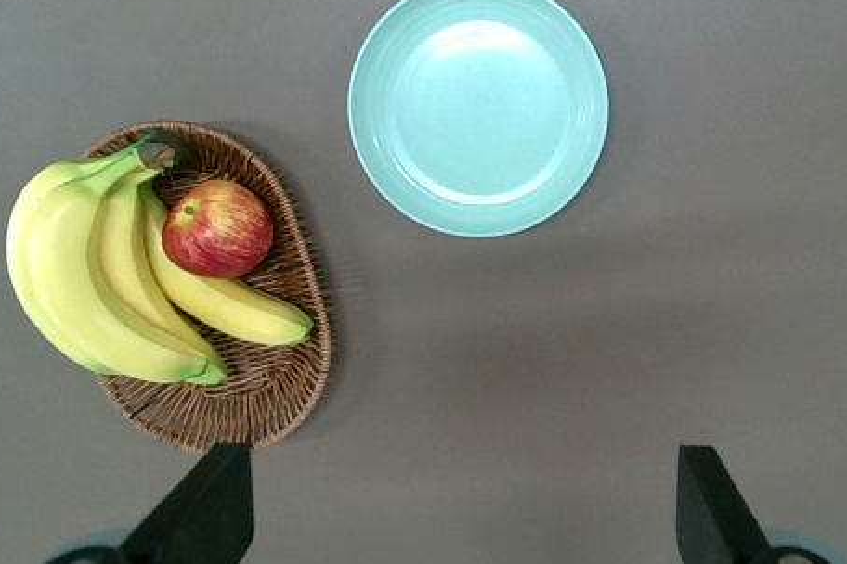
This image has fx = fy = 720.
Query: Which would use up more space in a suitcase: the plate @ <480, 106> or the red-yellow apple?
Result: the plate
Query: Does moving the red-yellow apple to the image centre require increasing its x-coordinate?
Result: yes
Query: If a hook dragged the red-yellow apple horizontally until it lined up with the picture's centre, would it move right or left?
Result: right
